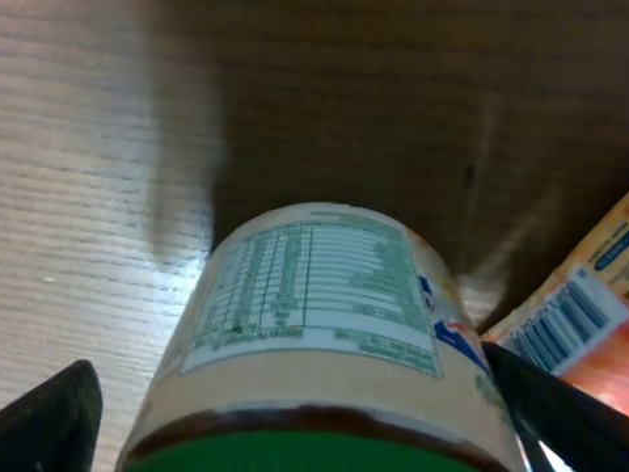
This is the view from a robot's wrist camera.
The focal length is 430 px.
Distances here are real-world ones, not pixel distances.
- I want to know how far pixel (x=532, y=359) is from pixel (x=602, y=193). A rough figure will do. Don't use digits.
- forty millimetres
- I want to know how far pixel (x=581, y=314) is from pixel (x=354, y=327). A rough figure will do. Don't use digits.
- fifty-five millimetres
- I want to know how far pixel (x=457, y=96) is from pixel (x=136, y=401). A rough figure will do. Don't use digits.
- one hundred thirty-nine millimetres
- Where along the depth axis is pixel (x=581, y=314), counting from the camera? A rough figure will do. Don't use digits.
- ninety-one millimetres
- What's the depth of pixel (x=457, y=96) in this frame? A rough figure will do. Don't use digits.
- ninety-one millimetres
- What depth does the camera see pixel (x=136, y=401) at? A rough figure will do. Don't use digits.
- one hundred forty-six millimetres
- How far into the scene is pixel (x=155, y=147), counting from the camera? A rough figure will do. Don't use digits.
- ninety-eight millimetres
